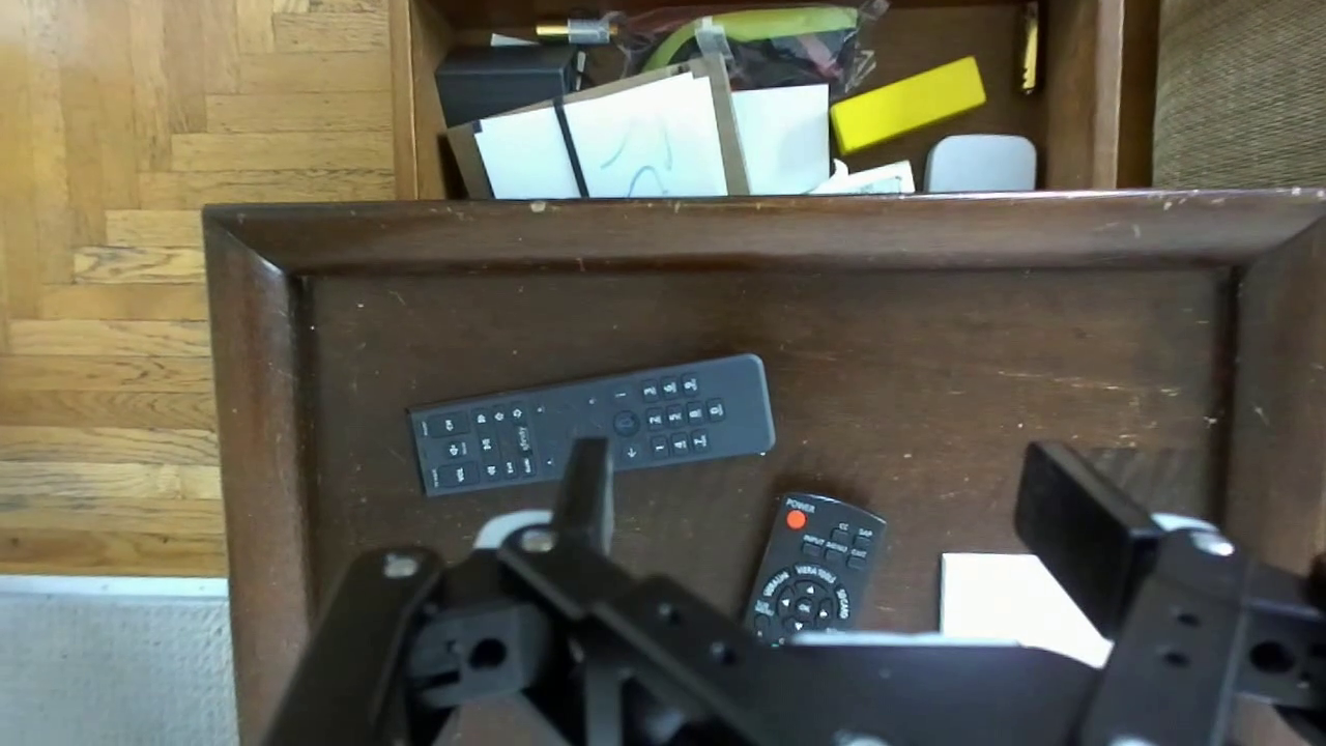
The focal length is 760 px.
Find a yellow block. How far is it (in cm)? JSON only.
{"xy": [909, 105], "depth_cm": 43.0}
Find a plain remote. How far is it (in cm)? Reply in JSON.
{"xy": [663, 409], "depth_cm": 34.8}
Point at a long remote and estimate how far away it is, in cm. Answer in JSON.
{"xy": [812, 570], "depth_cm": 34.9}
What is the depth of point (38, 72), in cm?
110.0
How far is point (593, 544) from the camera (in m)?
0.123
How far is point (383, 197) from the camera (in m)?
1.079
